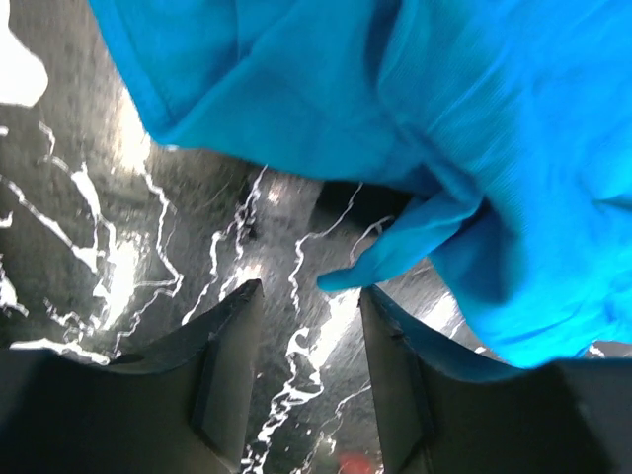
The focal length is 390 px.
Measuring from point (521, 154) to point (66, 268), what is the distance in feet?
0.553

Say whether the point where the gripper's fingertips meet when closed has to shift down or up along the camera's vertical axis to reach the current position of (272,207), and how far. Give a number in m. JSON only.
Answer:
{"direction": "up", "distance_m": 0.032}

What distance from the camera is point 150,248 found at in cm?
15.2

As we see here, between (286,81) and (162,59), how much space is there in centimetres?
3.4

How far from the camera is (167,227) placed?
0.147m

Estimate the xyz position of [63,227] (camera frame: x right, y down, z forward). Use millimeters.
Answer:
(-94, -5, 142)

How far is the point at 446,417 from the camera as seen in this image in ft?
0.172

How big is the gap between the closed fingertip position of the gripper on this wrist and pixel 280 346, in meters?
0.069

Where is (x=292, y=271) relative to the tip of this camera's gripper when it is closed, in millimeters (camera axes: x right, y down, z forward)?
(-9, -6, 21)

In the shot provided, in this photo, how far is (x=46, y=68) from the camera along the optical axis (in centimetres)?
10.8

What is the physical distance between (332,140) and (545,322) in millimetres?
102

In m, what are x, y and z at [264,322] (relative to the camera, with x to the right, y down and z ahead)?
(-0.026, 0.040, 0.190)

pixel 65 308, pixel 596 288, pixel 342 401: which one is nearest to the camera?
pixel 596 288

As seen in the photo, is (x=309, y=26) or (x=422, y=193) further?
(x=422, y=193)

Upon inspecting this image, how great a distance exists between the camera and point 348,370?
22.7 centimetres

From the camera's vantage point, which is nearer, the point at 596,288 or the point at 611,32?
the point at 611,32

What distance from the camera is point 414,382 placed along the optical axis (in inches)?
2.71

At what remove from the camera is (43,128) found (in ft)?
0.388

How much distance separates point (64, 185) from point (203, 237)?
0.165 feet

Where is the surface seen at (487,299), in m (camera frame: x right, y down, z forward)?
(0.058, 0.020, 0.132)

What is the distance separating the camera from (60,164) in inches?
4.96

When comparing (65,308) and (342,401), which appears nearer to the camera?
(65,308)

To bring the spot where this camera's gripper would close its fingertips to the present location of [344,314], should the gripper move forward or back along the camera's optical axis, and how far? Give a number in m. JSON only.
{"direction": "forward", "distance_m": 0.044}

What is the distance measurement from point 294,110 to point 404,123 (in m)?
0.032

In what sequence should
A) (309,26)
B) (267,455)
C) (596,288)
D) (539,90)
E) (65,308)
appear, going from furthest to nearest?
(267,455) > (65,308) > (596,288) > (539,90) > (309,26)

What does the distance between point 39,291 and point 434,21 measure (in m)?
0.177

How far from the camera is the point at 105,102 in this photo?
0.115 metres
